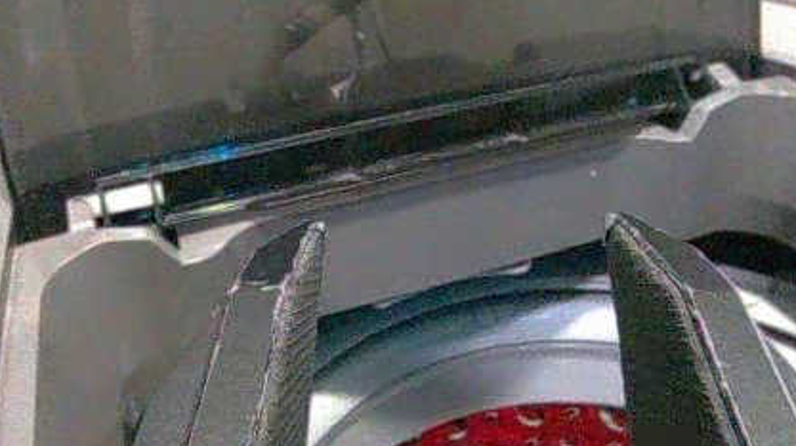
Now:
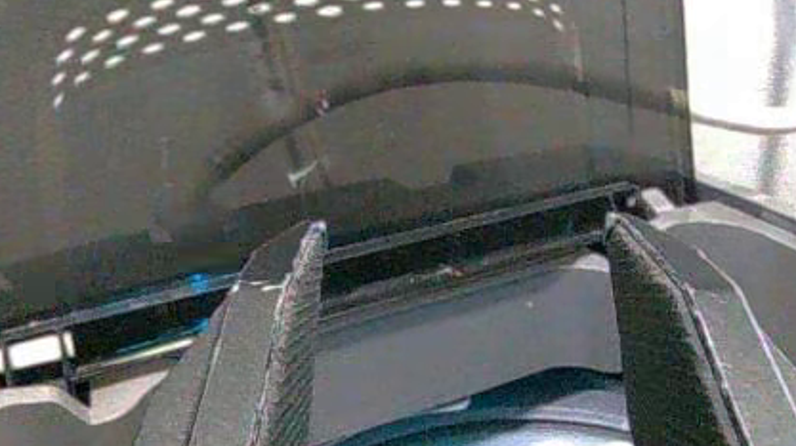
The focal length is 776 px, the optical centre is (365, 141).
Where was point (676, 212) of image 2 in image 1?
[741, 86]
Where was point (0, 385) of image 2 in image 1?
[99, 225]
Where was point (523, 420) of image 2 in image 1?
[579, 290]
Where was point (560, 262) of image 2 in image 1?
[623, 132]
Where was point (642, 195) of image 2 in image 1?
[707, 69]
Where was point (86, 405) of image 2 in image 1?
[176, 246]
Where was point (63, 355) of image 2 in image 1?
[154, 201]
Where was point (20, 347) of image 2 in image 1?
[114, 194]
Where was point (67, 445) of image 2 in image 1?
[163, 277]
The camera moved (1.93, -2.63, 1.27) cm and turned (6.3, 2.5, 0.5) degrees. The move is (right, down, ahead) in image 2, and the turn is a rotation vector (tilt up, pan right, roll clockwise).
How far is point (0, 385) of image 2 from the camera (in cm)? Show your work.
Match in image 1: (99, 225)
Lens distortion: small
Corrected for the turn = (99, 225) rotated by (-6.3, -2.5, -0.5) degrees = (56, 317)
Shift in y = 317 - 385 = -68 px
Pixels from centre = 317 - 141 = 176 px
Depth = (focal length * move down - pixels from centre * move ahead) / shift = (776 * (-2.63) - 176 * 1.27) / (-68) = (-2040.88 - 223.52) / (-68) = -2264.4 / (-68) = 33.3 cm
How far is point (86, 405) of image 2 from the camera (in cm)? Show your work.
Match in image 1: (176, 246)
Lens distortion: small
Corrected for the turn = (176, 246) rotated by (-6.3, -2.5, -0.5) degrees = (137, 338)
Shift in y = 338 - 405 = -67 px
Pixels from centre = 338 - 141 = 197 px
Depth = (focal length * move down - pixels from centre * move ahead) / shift = (776 * (-2.63) - 197 * 1.27) / (-67) = (-2040.88 - 250.19) / (-67) = -2291.07 / (-67) = 34.2 cm
